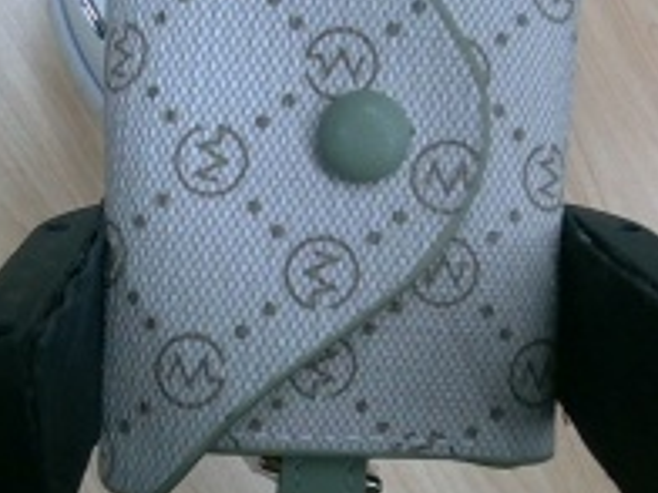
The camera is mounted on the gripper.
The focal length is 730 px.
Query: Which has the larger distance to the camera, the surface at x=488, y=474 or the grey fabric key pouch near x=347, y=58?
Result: Of the two, the surface at x=488, y=474 and the grey fabric key pouch near x=347, y=58, the farther is the surface at x=488, y=474.
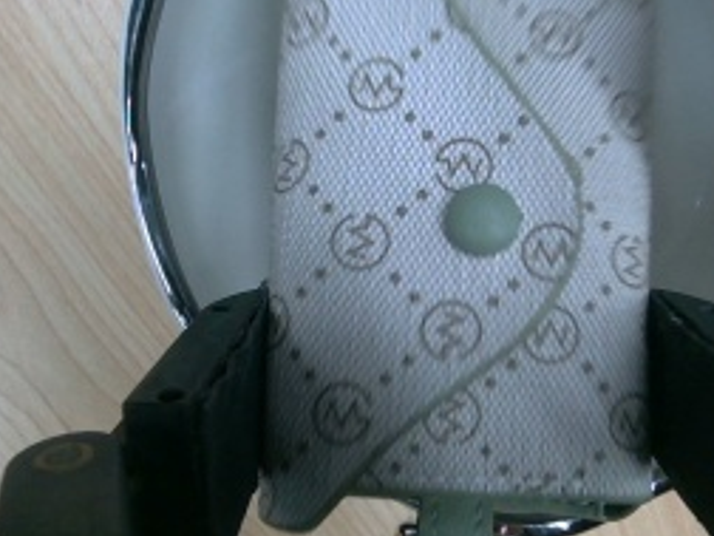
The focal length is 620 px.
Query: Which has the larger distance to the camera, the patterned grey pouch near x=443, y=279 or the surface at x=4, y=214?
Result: Of the two, the patterned grey pouch near x=443, y=279 and the surface at x=4, y=214, the farther is the surface at x=4, y=214.
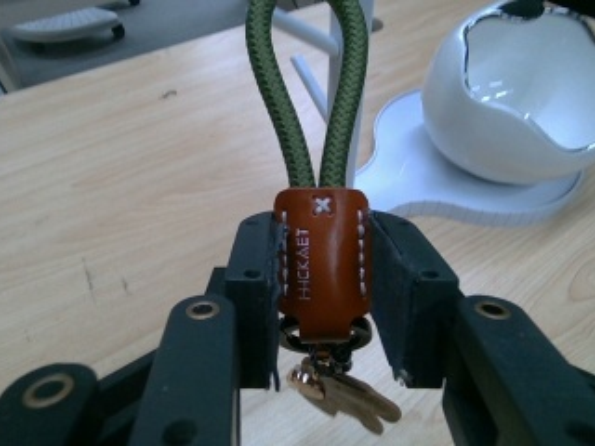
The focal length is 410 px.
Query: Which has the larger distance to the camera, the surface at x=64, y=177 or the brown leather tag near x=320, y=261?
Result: Of the two, the surface at x=64, y=177 and the brown leather tag near x=320, y=261, the farther is the surface at x=64, y=177.
